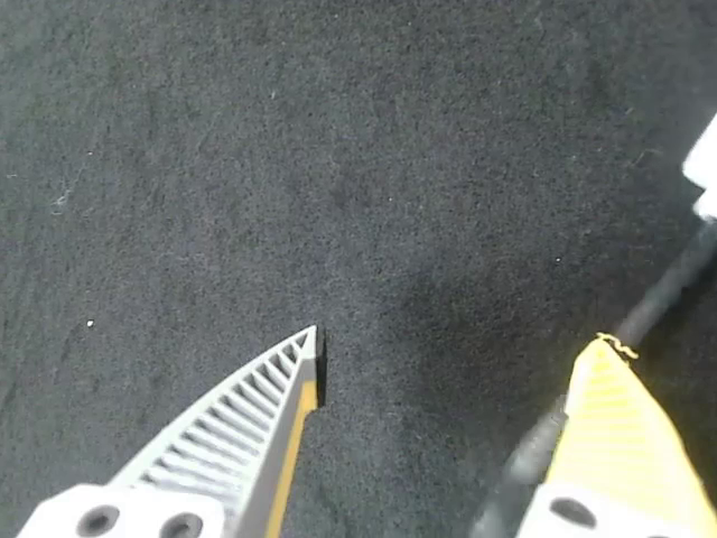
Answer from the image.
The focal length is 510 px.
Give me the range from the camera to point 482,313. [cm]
14.1 centimetres
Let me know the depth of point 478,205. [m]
0.144 metres
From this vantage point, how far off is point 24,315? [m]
0.195 metres
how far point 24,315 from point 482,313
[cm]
17.0 centimetres
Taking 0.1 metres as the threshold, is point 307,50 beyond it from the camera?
Yes
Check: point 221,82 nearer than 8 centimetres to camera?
No
